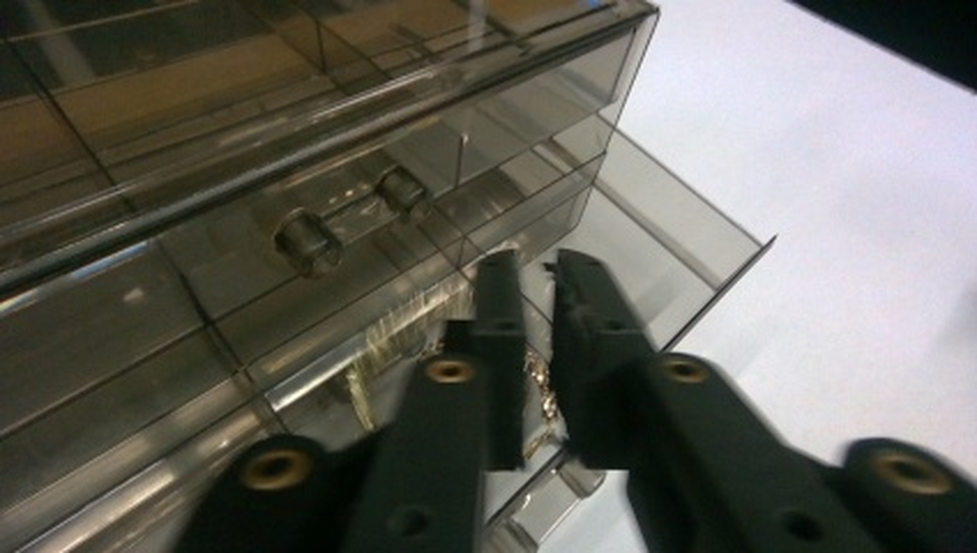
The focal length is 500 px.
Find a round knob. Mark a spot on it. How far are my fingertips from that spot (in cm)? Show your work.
Where the fingertips would meet: pixel (531, 310), depth ≈ 11.4 cm
Round knob: pixel (305, 236), depth ≈ 10.3 cm
Forward = object depth − fingertip depth = 10.3 − 11.4 = -1.1 cm
Right of the fingertips ≈ -4.8 cm
Down from the fingertips ≈ -1.6 cm
Straight-line distance = √(forward² + right² + down²) = √((-1.1)² + (-4.8)² + (-1.6)²) = 5.2 cm
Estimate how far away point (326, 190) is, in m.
0.10
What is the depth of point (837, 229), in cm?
26.6
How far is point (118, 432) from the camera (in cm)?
11.4
